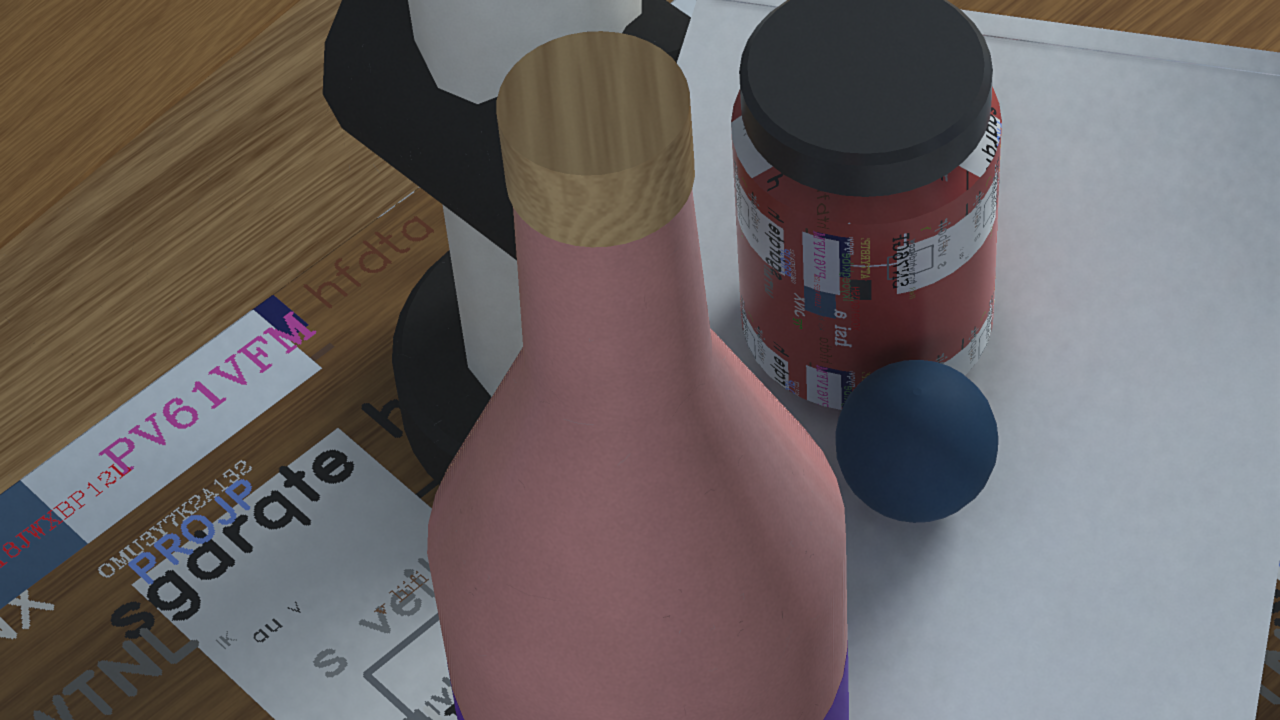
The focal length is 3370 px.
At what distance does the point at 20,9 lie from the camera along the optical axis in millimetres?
2420

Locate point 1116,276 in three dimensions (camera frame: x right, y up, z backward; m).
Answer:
(0.124, 0.022, -0.879)

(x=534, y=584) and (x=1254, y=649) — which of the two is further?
(x=1254, y=649)

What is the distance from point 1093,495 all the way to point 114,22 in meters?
1.67

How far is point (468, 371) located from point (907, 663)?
41.6 cm

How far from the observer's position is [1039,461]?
84.4 centimetres

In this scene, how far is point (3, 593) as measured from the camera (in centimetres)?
119.5

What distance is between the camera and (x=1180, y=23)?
1331 millimetres

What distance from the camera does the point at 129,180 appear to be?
2.32 m

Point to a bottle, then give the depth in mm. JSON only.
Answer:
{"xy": [629, 444], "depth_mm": 561}

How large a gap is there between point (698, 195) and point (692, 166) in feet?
1.24

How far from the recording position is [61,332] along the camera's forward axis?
2.24 meters

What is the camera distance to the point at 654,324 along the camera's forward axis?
542 millimetres

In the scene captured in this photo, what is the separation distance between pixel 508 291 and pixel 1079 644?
1.208 ft

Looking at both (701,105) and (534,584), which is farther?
(701,105)

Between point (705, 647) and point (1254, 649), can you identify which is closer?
point (705, 647)

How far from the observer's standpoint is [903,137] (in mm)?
781

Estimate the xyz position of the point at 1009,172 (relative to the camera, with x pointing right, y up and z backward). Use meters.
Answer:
(0.099, 0.050, -0.903)

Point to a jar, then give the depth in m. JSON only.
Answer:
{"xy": [865, 191], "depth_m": 0.786}
